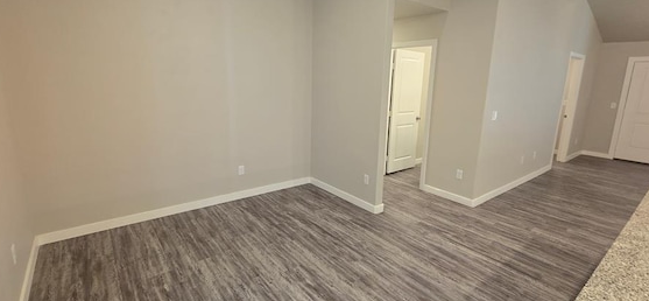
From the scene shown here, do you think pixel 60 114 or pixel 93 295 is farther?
pixel 60 114

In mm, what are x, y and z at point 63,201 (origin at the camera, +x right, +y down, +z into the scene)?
(-2408, 465, 2942)

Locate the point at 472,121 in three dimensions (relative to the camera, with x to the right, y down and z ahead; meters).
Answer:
(1.80, -0.35, 3.79)

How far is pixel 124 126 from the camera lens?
310 cm

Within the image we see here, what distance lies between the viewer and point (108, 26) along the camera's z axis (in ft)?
9.38

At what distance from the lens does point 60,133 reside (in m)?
2.82

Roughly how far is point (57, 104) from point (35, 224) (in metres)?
1.08

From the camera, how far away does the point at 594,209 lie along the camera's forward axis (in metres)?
3.93

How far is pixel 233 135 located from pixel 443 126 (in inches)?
105

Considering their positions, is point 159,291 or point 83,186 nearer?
point 159,291

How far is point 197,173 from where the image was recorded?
3.64m

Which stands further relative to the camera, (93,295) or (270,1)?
(270,1)

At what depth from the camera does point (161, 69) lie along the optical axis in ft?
10.4

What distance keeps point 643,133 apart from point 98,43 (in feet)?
30.0

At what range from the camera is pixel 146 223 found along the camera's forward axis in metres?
3.33

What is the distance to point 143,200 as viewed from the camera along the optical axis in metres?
3.37

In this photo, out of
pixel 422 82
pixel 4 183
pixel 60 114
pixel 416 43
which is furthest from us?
pixel 422 82

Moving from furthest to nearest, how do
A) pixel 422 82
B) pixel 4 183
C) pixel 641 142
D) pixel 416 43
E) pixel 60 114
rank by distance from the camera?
pixel 641 142, pixel 422 82, pixel 416 43, pixel 60 114, pixel 4 183

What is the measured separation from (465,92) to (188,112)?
3.25m

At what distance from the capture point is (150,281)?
243 centimetres

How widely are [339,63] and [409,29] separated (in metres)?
1.24

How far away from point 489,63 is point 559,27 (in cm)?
218

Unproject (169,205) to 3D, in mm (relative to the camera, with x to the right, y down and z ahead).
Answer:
(-1718, 612, 3528)
